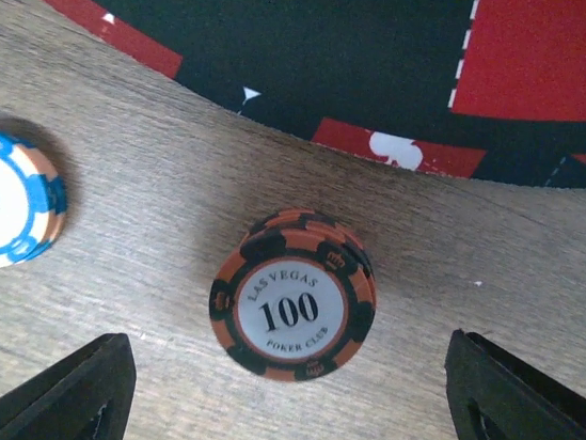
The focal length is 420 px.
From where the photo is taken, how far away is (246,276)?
100 mm

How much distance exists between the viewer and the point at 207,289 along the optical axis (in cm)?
13.0

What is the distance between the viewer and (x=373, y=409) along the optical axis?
0.462ft

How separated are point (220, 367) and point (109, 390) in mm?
58

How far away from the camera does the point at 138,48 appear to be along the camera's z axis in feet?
0.359

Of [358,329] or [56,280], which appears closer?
[358,329]

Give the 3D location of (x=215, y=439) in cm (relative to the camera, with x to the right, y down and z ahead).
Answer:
(-2.7, 7.6, 14.4)

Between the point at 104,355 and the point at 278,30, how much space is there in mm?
88

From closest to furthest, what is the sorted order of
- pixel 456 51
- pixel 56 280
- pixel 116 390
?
pixel 116 390 < pixel 456 51 < pixel 56 280

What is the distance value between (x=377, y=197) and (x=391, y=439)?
0.278ft

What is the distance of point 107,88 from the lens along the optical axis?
0.115m

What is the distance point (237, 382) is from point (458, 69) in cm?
11.6

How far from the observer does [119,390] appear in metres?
0.088

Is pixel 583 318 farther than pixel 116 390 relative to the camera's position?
Yes

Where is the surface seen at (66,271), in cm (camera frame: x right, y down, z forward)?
(-7.1, 1.6, 12.9)

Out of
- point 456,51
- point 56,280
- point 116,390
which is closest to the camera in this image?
point 116,390

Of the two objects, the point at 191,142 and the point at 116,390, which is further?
the point at 191,142

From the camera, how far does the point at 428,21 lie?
10.7 centimetres

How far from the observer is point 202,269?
128 millimetres

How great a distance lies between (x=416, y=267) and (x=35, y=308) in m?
0.122

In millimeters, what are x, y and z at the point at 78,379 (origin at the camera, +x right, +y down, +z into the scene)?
(-37, 28, 71)

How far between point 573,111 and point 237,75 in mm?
92

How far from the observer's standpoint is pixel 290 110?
0.113 m
